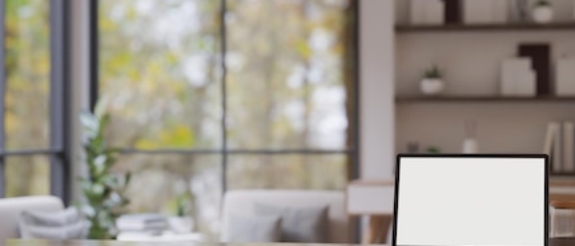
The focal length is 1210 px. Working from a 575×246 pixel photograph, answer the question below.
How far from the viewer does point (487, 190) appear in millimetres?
3204

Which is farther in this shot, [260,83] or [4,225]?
[260,83]

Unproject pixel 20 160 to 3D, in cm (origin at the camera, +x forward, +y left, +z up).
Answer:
(810, 177, -25)

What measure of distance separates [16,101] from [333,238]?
7.57 ft

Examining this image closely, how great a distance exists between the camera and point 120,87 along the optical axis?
8565 millimetres

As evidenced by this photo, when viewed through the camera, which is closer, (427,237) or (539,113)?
(427,237)

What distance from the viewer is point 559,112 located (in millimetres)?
7763

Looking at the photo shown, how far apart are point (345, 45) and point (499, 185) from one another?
5.00 m

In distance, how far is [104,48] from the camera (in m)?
8.60

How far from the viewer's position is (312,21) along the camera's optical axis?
26.8ft

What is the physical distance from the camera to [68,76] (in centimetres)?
851

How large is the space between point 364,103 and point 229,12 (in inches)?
47.1

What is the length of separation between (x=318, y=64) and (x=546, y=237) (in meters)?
5.12

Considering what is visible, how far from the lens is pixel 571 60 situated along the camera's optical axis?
299 inches

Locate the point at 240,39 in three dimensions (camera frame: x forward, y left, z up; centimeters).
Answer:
(832, 32, 58)

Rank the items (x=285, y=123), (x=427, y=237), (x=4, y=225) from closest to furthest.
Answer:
1. (x=427, y=237)
2. (x=4, y=225)
3. (x=285, y=123)

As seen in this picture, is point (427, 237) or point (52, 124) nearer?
point (427, 237)

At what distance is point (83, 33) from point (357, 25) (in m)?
1.95

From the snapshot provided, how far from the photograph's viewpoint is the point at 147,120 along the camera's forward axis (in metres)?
8.52

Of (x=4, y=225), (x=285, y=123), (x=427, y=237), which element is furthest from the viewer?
(x=285, y=123)

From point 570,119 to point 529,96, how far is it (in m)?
0.41

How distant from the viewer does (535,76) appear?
25.0 ft

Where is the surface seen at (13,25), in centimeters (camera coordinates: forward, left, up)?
(792, 177, 63)
